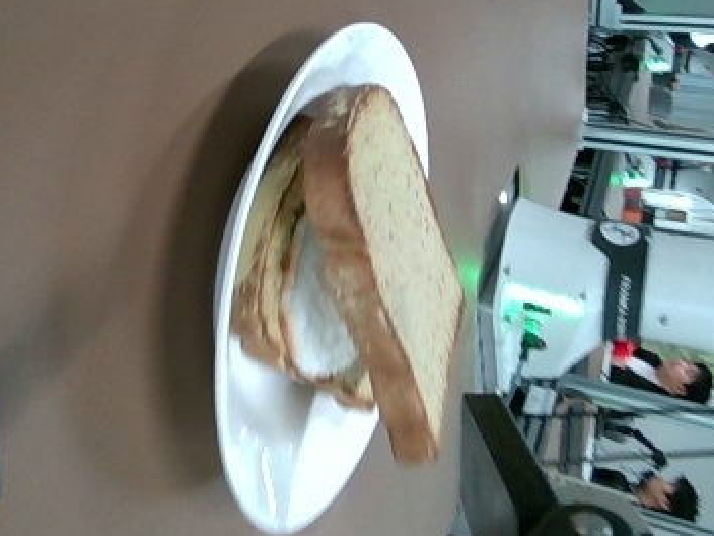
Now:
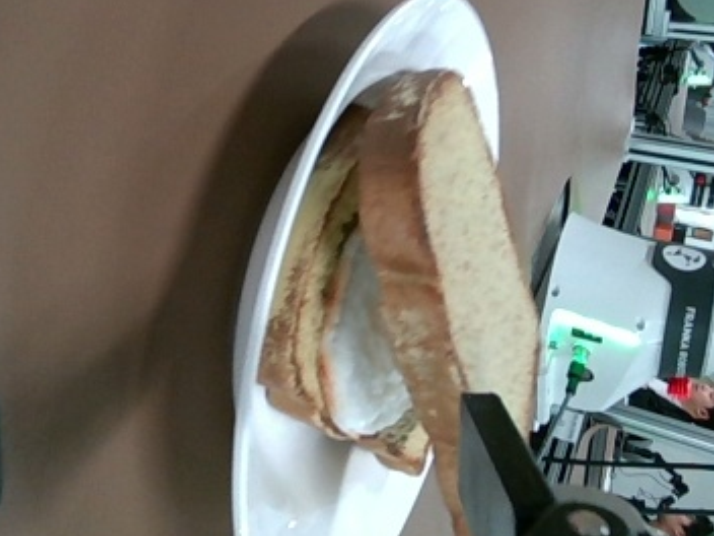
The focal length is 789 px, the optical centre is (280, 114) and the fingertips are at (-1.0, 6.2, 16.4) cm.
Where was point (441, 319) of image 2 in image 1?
[369, 275]
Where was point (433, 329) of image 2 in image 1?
[363, 283]
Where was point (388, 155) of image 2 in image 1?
[325, 153]
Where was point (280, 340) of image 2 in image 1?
[248, 300]
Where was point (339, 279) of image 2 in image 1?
[293, 252]
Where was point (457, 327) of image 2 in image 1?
[383, 282]
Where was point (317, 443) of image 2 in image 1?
[286, 387]
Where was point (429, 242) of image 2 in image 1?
[357, 217]
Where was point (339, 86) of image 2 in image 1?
[281, 104]
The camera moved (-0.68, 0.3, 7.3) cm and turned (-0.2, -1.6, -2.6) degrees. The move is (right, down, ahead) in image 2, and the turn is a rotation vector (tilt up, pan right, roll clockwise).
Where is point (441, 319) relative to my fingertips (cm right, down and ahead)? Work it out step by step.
In image 1: (369, 275)
Lens distortion: small
Corrected for the turn = (369, 275) rotated by (0.2, 1.6, 2.6) degrees = (384, 277)
Shift in x = 384 − 441 = -57 px
Pixels from centre = 384 − 280 = 104 px
Depth = (focal length × move right − pixels from centre × move ahead) / shift = (789 × (-0.68) − 104 × 7.3) / (-57) = (-536.52 − 759.2) / (-57) = -1295.72 / (-57) = 22.7 cm
Right of the camera = (x − centre x) × depth / focal length = (441 − 280) × 22.7 / 789 = 4.6 cm
Down from the camera = (y − centre y) × depth / focal length = (319 − 114) × 22.7 / 789 = 5.9 cm
Offset = (right, down, depth) − fingertips = (4.6, 5.9, 22.7) − (-1.0, 6.2, 16.4) = (5.6, -0.3, 6.3) cm
If I closed now, would that point be between the fingertips? no
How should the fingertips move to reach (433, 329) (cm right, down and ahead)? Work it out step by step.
In image 1: (363, 283)
Lens distortion: small
Corrected for the turn = (363, 283) rotated by (0.2, 1.6, 2.6) degrees = (378, 285)
Shift in x = 378 − 433 = -55 px
Pixels from centre = 378 − 280 = 98 px
Depth = (focal length × move right − pixels from centre × move ahead) / shift = (789 × (-0.68) − 98 × 7.3) / (-55) = (-536.52 − 715.4) / (-55) = -1251.92 / (-55) = 22.8 cm
Right of the camera = (x − centre x) × depth / focal length = (433 − 280) × 22.8 / 789 = 4.4 cm
Down from the camera = (y − centre y) × depth / focal length = (329 − 114) × 22.8 / 789 = 6.2 cm
Offset = (right, down, depth) − fingertips = (4.4, 6.2, 22.8) − (-1.0, 6.2, 16.4) = (5.4, 0.0, 6.4) cm
If I closed now, would that point be between the fingertips? no
